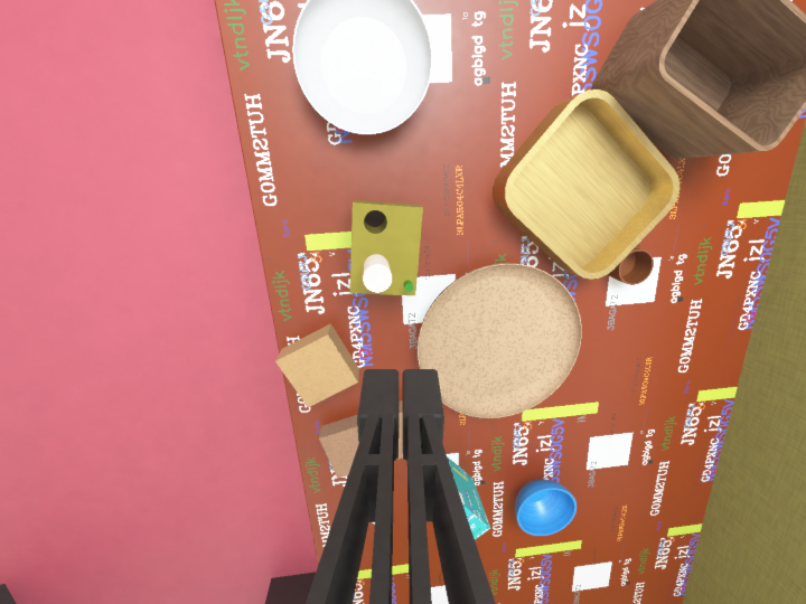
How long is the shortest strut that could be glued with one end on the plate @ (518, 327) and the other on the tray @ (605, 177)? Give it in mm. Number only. 19
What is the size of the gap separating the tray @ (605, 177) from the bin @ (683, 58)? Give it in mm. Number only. 6
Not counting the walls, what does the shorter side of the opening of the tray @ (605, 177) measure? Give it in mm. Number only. 144
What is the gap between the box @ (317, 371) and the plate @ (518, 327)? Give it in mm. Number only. 84
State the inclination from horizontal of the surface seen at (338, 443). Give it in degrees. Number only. 0
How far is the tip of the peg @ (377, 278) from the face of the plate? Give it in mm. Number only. 54
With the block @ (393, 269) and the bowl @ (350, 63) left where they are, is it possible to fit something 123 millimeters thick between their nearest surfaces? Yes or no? no
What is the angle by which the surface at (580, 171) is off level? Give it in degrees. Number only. 0
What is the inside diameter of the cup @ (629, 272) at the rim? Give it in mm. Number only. 43
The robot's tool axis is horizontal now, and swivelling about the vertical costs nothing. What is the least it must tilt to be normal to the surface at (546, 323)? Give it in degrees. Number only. 90
